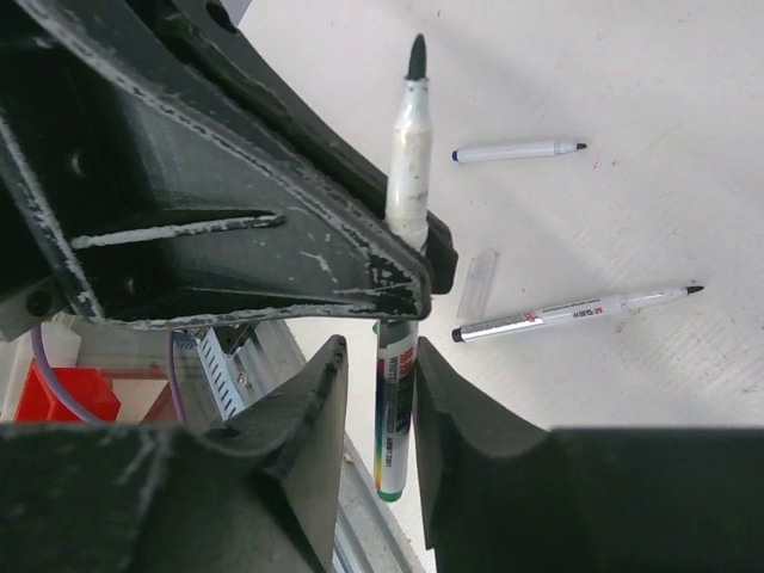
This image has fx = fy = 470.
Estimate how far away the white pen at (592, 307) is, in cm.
24.8
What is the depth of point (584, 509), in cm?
3.3
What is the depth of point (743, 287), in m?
0.211
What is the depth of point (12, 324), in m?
0.104
